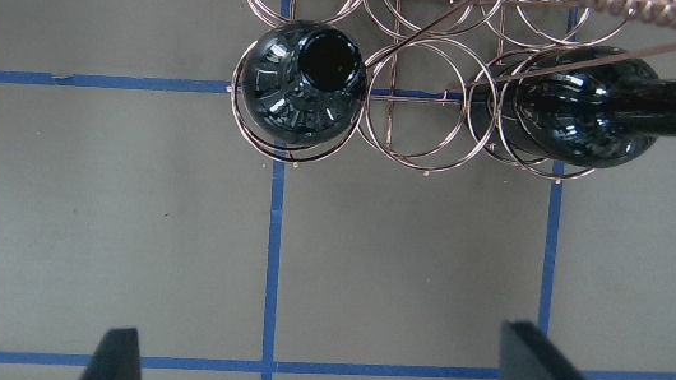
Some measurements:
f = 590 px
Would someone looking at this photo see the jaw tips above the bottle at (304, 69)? no
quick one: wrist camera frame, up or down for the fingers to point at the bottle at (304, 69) up
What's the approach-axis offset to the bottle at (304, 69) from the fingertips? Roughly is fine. 0.08 meters
